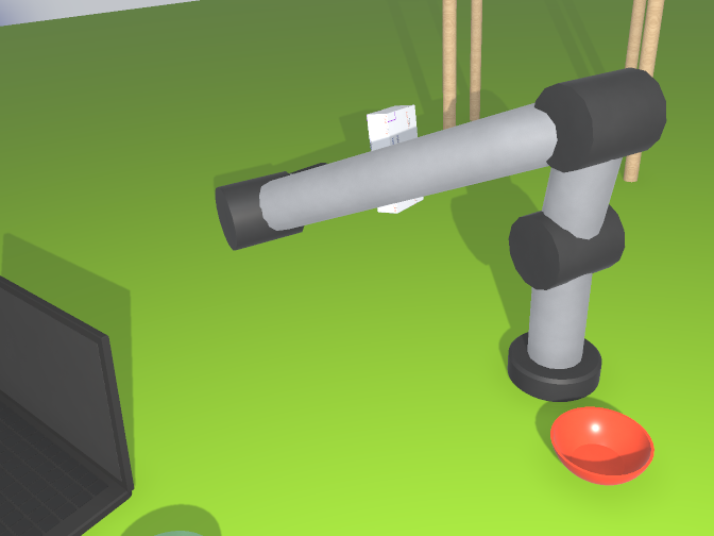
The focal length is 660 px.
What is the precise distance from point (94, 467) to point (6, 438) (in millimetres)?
136

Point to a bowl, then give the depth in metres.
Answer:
[601,445], 0.730 metres

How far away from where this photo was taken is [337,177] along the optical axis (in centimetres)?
78.1

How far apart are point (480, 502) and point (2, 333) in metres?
0.588

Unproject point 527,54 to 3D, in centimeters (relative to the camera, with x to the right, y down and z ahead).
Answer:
(62.9, -78.5, 242.2)

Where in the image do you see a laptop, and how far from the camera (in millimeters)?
[17, 430], 807 millimeters

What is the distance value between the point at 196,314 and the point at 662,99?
0.715m

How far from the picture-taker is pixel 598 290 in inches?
39.77

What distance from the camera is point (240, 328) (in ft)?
3.246

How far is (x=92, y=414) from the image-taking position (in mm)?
702

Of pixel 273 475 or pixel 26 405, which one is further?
pixel 26 405

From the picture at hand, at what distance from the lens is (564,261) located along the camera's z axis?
0.702 m

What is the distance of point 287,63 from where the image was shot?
2568mm

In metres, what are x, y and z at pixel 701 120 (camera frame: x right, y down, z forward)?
(0.872, -0.372, 1.660)

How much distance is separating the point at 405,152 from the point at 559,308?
25.3 cm

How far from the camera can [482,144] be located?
68.5 centimetres

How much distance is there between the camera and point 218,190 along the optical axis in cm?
85.9

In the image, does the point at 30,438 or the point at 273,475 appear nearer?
the point at 273,475
